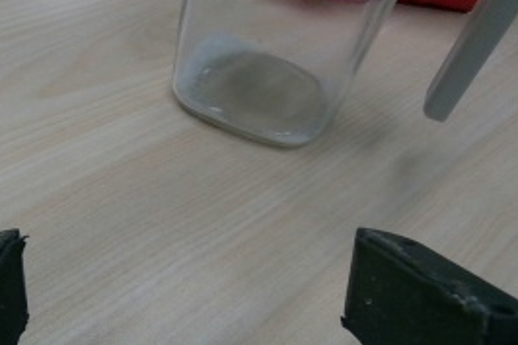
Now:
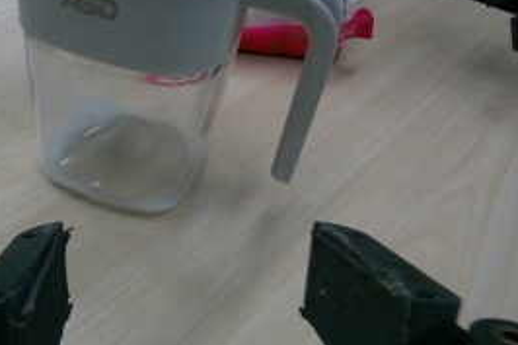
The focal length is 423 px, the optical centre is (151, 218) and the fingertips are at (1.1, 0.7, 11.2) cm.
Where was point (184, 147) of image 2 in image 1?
[317, 85]
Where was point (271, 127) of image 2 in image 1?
[404, 73]
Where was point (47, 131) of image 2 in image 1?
[185, 56]
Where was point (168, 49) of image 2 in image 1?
out of view
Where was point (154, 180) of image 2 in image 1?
[288, 114]
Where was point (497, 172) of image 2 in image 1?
out of view
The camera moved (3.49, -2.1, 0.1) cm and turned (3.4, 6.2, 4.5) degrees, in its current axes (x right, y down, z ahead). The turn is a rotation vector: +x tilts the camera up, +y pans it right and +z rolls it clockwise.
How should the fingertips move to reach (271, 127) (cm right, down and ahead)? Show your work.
Match in image 1: (404, 73)
Lens distortion: small
Without the rotation = (404, 73) rotated by (-3.4, -6.2, -4.5) degrees = (331, 91)
Parallax in x = 331 − 271 = 60 px
Pixels from centre = 331 − 151 = 180 px
Depth = (focal length × move right − pixels from centre × move ahead) ÷ parallax = (423 × 3.49 − 180 × 0.1) ÷ 60 = (1476.27 − 18) ÷ 60 = 1458.27 ÷ 60 = 24.3 cm
Right of the camera = (x − centre x) × depth ÷ focal length = (271 − 151) × 24.3 ÷ 423 = 6.9 cm
Down from the camera = (y − centre y) × depth ÷ focal length = (127 − 218) × 24.3 ÷ 423 = -5.2 cm
Offset = (right, down, depth) − fingertips = (6.9, -5.2, 24.3) − (1.1, 0.7, 11.2) = (5.8, -5.9, 13.1) cm
Between the fingers? no
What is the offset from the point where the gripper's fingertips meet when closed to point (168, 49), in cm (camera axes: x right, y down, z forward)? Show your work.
Match in image 1: out of view, so can't triangulate
Depth by eye ≈ 13.8 cm
Right of the camera = (x − centre x) × depth ÷ focal length = (168 − 151) × 13.8 ÷ 423 = 0.6 cm
Down from the camera = (y − centre y) × depth ÷ focal length = (49 − 218) × 13.8 ÷ 423 = -5.5 cm
Offset = (right, down, depth) − fingertips = (0.6, -5.5, 13.8) − (1.1, 0.7, 11.2) = (-0.5, -6.2, 2.6) cm
Between the fingers? no
